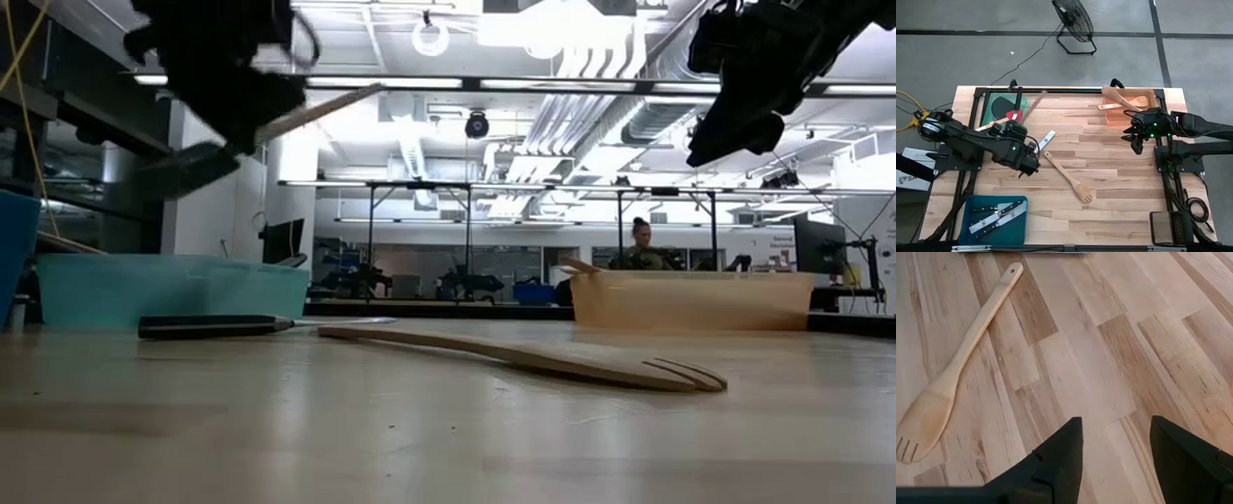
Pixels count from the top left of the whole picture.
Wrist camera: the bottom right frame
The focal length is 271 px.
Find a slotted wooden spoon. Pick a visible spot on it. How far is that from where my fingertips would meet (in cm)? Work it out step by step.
Where the fingertips would meet: at (1122, 425), depth ≈ 10.9 cm
Slotted wooden spoon: at (957, 367), depth ≈ 34.8 cm
Forward = object depth - fingertip depth = 34.8 - 10.9 = 23.9 cm
Right of the fingertips ≈ -19.0 cm
Down from the fingertips ≈ -3.4 cm
Distance = sqrt(forward^2 + right^2 + down^2) = sqrt(23.9^2 + (-19.0)^2 + (-3.4)^2) = 30.7 cm
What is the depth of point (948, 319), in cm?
39.2
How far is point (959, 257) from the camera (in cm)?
44.4
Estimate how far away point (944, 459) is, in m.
0.305
